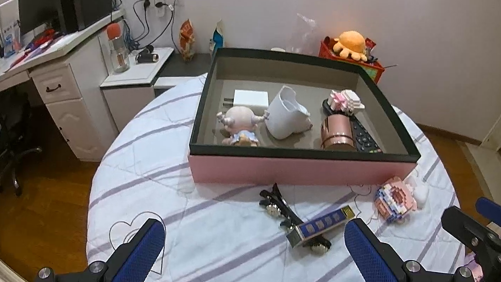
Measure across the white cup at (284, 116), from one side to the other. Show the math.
Real size ~ 5.2 cm
Edges: (273, 99), (296, 133)
Apparent size = sqrt((296 - 273)**2 + (133 - 99)**2) = 41 px
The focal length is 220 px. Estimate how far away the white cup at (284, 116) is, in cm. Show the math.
Distance = focal length * real size / apparent size = 220 * 5.2 / 41 = 27.9 cm
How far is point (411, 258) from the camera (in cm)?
18.7
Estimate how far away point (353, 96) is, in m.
0.298
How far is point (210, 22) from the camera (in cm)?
98.2
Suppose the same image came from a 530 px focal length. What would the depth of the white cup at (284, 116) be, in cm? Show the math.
Distance = focal length * real size / apparent size = 530 * 5.2 / 41 = 67.2 cm
